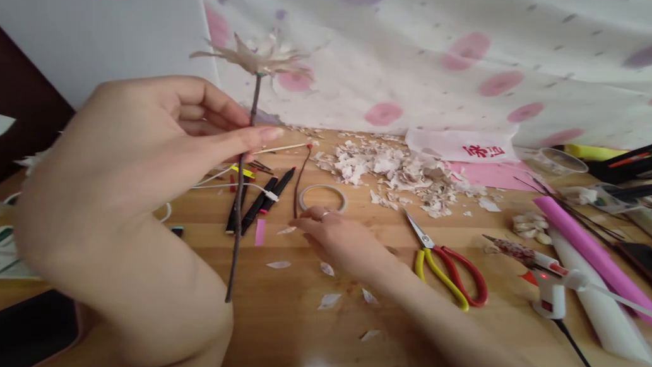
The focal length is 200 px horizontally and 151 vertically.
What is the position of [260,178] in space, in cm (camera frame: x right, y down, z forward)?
(-13.2, -1.3, 39.2)

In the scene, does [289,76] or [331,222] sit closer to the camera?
[331,222]

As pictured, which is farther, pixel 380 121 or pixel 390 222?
pixel 380 121

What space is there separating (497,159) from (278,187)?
58.8 cm

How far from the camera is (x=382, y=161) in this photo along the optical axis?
459 mm

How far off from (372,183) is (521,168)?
1.575ft

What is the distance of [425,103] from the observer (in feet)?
1.60

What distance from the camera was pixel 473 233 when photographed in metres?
0.42

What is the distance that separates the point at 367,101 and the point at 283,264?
472 mm

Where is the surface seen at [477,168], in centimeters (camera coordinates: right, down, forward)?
(40.8, -5.7, 55.8)

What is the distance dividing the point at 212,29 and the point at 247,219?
42.6 centimetres

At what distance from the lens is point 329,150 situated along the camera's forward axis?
48.4 cm

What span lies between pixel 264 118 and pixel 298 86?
0.14 meters

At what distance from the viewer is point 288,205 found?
364 millimetres

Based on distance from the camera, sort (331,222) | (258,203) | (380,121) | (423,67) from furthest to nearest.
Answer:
(380,121)
(423,67)
(258,203)
(331,222)

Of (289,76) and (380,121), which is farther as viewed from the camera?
(380,121)

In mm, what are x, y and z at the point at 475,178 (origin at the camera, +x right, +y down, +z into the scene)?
(382, -20, 533)

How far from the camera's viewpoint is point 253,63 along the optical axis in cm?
10.1

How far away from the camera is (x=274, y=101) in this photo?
44.0cm

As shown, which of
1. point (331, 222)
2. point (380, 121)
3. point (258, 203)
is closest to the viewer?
point (331, 222)

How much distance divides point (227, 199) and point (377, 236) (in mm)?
278

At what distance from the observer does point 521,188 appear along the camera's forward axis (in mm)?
542

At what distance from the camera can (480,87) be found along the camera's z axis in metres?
0.45
